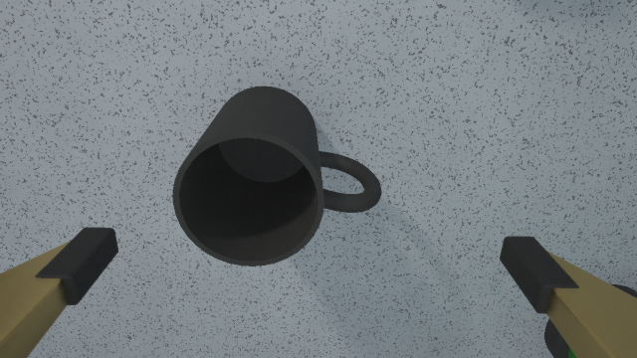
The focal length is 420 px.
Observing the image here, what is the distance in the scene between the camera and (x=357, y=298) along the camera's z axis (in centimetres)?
35.0

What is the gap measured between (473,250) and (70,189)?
306mm

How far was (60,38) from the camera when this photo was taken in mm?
262

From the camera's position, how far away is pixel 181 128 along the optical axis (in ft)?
0.944

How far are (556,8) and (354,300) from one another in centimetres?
25.5

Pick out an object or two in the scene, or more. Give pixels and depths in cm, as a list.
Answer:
- mug (262, 181): 30.1 cm

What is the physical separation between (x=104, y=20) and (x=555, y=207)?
1.116 feet

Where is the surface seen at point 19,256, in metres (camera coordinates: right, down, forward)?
(-0.228, 0.059, 0.322)

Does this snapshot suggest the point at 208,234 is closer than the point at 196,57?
Yes

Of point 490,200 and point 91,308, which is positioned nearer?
point 490,200

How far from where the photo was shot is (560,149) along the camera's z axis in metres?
0.304

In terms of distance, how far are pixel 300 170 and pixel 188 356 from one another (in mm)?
203

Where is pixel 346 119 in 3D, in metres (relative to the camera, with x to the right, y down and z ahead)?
(0.019, -0.041, 0.290)

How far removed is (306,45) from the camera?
0.884 feet

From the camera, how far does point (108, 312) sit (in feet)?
1.137

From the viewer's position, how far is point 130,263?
32.9 cm

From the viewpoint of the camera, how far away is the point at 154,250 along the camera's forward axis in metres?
0.325

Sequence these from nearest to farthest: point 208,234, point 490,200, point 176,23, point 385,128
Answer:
point 208,234
point 176,23
point 385,128
point 490,200
